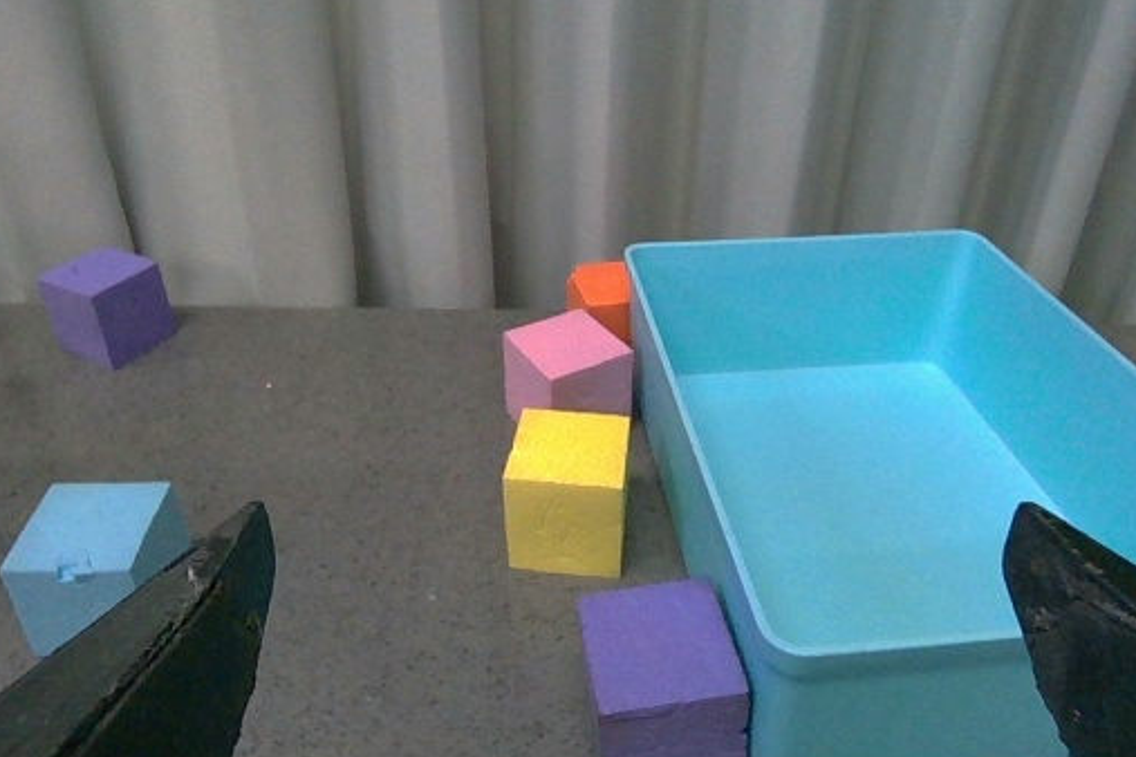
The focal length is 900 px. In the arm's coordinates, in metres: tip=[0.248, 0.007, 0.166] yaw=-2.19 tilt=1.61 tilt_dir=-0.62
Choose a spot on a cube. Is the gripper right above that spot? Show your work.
Cube: at (95, 540)
Spot straight below the gripper: below the image
Offset right in the image ~ -0.221 m
Offset up in the image ~ 0.234 m
Image right, in the arm's axes = (cos(yaw), sin(yaw)) = (cos(-2.19), sin(-2.19)) = (-0.580, -0.814)
Image up, in the arm's axes = (-sin(yaw), cos(yaw)) = (0.814, -0.580)
Move = offset right * image right + offset up * image up = -0.221 * (-0.580, -0.814) + 0.234 * (0.814, -0.580) = (0.319, 0.044) m
New position = tip + move = (0.248, 0.007) + (0.319, 0.044) = (0.567, 0.051) m
Distance to move = sqrt(0.319**2 + 0.044**2) = 0.322 m
Lined up (within 0.02 m)? 0.322 >= 0.02, so no
